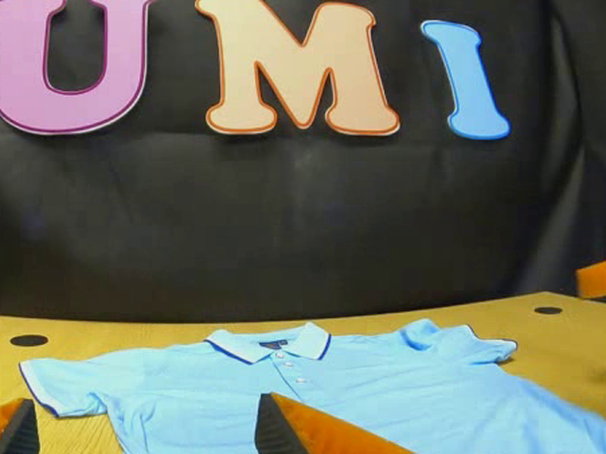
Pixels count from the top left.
<question>Do you think the point at <417, 35> or the point at <125, 410> is closer to the camera?</question>
<answer>the point at <125, 410></answer>
<question>camera to the point at <106, 14> distance pls</question>
<answer>About 57.3 cm.</answer>
<question>camera to the point at <231, 210> distance pls</question>
<answer>The depth is 64.9 cm.</answer>
<question>From where this photo was taken, how far away is the point at <261, 87>?</question>
<answer>Close to 65.4 cm.</answer>
<question>What distance is there between the point at <261, 87> and the point at <308, 319>?</question>
<answer>Roughly 42.8 cm.</answer>
